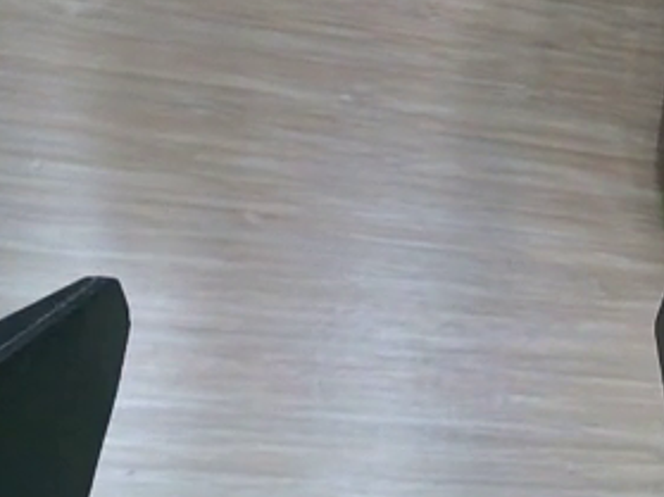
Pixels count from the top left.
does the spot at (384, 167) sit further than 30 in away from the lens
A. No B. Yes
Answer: A
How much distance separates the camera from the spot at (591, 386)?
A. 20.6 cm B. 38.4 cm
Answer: B
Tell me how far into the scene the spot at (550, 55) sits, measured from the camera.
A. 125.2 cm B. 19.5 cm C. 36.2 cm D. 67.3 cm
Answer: C
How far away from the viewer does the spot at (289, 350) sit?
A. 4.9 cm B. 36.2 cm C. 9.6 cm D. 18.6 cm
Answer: B
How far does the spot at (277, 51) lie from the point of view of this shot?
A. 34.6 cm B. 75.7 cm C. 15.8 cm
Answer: A
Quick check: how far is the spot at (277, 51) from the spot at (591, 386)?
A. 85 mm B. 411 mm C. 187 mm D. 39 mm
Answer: C
